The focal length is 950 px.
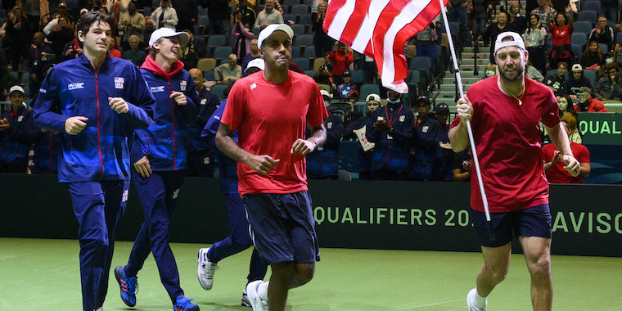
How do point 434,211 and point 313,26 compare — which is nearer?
point 434,211

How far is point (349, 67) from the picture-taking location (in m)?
16.8

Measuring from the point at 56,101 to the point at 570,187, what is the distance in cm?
623

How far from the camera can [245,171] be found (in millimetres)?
5749

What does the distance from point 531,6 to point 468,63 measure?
164cm

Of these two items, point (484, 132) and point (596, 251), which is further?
point (596, 251)

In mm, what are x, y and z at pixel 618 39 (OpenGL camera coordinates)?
(5585, 2104, -17103)

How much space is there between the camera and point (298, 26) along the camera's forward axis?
756 inches

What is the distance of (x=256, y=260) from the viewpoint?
7265mm

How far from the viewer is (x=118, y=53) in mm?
16706

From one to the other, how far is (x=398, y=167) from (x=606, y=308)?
452cm

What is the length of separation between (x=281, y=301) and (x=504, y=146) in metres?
1.67

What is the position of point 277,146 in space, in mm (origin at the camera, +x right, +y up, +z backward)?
(-201, 57, -5729)

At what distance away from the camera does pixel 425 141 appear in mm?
11739

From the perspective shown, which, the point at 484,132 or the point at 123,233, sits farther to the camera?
the point at 123,233

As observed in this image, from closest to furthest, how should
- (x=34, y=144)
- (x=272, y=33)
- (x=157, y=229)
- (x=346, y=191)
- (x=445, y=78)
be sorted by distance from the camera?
1. (x=272, y=33)
2. (x=157, y=229)
3. (x=346, y=191)
4. (x=34, y=144)
5. (x=445, y=78)

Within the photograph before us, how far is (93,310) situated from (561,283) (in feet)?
14.9

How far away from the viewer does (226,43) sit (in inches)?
750

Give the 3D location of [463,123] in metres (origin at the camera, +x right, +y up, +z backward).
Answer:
(0.94, 0.20, -5.82)

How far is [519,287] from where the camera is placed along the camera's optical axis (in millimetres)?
8586

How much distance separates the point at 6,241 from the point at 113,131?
6102mm

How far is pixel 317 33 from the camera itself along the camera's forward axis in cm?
1763

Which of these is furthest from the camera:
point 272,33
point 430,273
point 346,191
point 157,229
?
point 346,191
